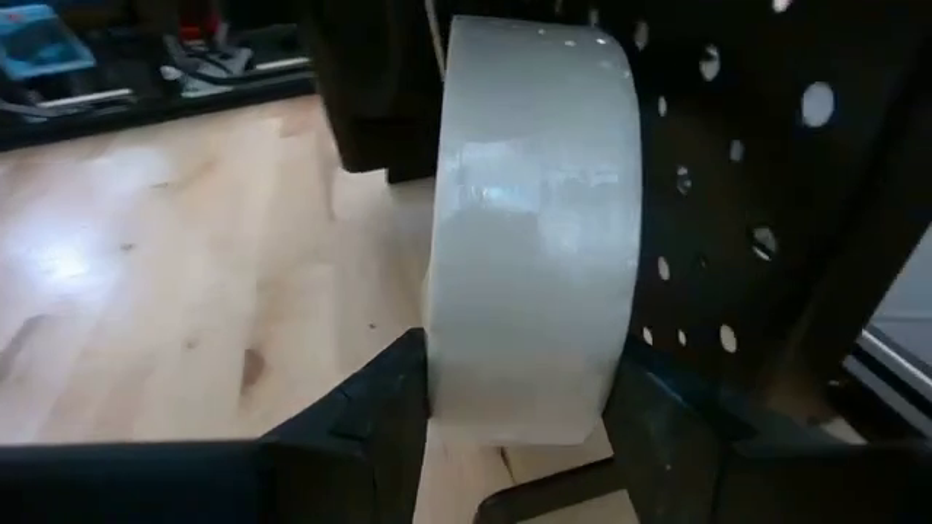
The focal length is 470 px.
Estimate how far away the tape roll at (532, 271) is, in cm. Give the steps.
Physical size ~ 3.6 cm
Edges: (435, 225), (638, 243)
Apparent size = sqrt((638 - 435)**2 + (243 - 225)**2) = 204 px
Depth = focal length * physical size / apparent size = 470 * 3.6 / 204 = 8.3 cm
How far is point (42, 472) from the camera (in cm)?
3.5
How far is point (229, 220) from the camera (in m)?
0.348
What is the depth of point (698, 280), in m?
0.105
